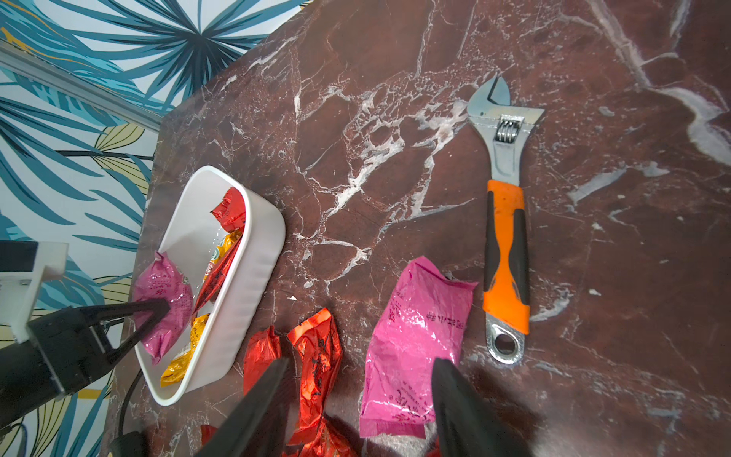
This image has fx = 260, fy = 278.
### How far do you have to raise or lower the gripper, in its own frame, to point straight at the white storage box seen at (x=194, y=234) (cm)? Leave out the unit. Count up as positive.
-9.0

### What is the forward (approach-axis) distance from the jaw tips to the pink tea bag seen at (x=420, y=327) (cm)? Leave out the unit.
6.5

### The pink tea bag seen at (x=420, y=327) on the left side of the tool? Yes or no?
no

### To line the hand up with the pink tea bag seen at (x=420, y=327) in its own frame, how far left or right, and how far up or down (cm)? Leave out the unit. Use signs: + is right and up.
[4.1, -4.8]

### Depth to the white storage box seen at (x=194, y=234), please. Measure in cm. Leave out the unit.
37.3

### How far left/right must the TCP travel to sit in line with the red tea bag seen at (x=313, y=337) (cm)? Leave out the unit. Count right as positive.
-4.6

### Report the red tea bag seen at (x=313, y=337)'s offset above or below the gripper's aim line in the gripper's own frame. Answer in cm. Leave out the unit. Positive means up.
-11.5

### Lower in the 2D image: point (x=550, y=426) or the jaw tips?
point (x=550, y=426)

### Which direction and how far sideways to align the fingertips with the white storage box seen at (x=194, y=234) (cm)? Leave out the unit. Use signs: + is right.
-24.2

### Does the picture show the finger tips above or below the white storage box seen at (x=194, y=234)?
below

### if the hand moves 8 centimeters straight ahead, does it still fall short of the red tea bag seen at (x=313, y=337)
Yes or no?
yes

